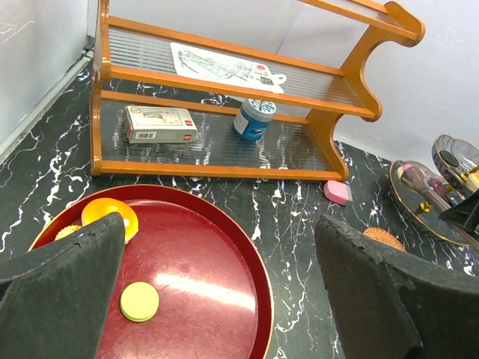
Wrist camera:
Distance between end-effector fingertips and the red tray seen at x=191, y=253? Answer: The gap is 0.317 m.
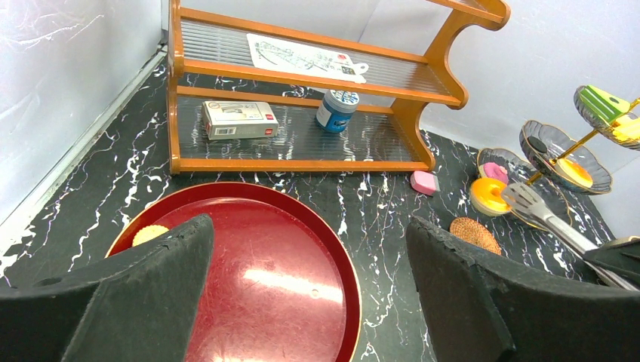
Distance between end-effector fingertips and the red tray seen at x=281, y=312? Answer: The gap is 0.284 m.
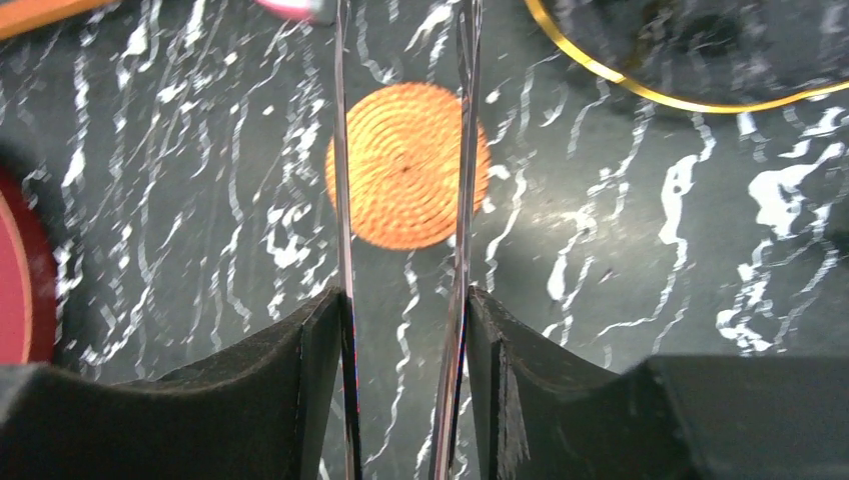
Distance between end-effector fingertips and the woven coaster seen at x=404, y=124? Answer: The gap is 0.161 m.
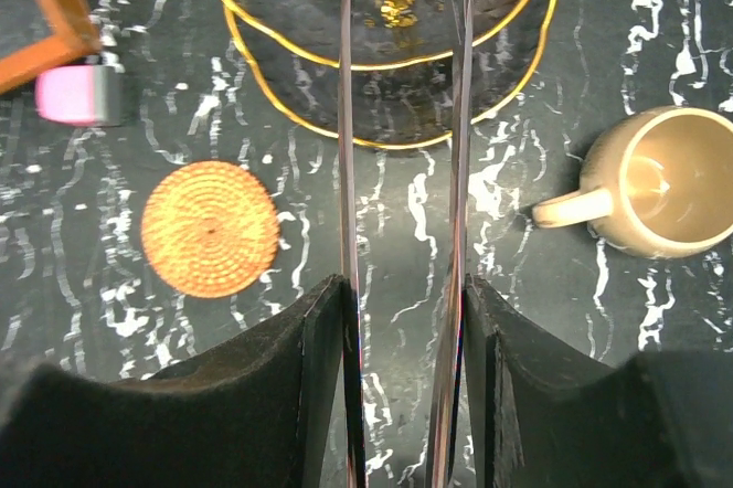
Distance between end-effector fingertips and the orange cookie seen at x=210, y=227? Answer: The gap is 0.278 m.
